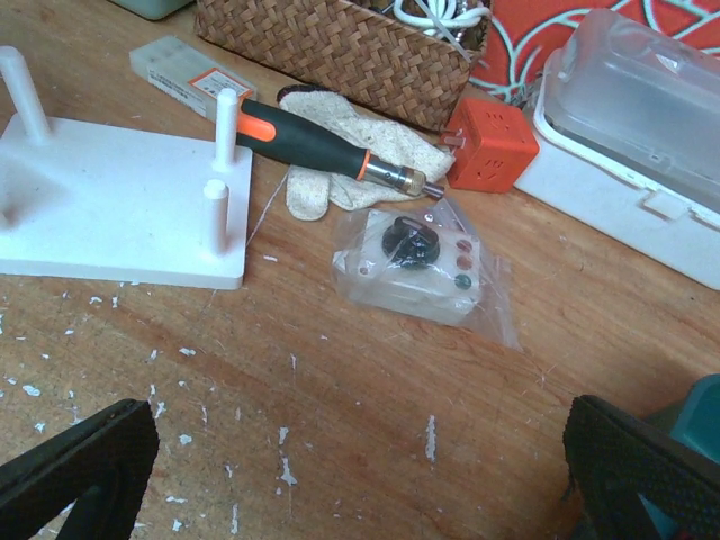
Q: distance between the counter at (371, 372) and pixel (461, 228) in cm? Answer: 14.4
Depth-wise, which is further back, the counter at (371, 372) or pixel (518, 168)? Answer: pixel (518, 168)
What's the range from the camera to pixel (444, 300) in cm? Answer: 28.4
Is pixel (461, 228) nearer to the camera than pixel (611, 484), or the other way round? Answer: pixel (611, 484)
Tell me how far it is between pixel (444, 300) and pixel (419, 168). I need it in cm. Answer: 14.0
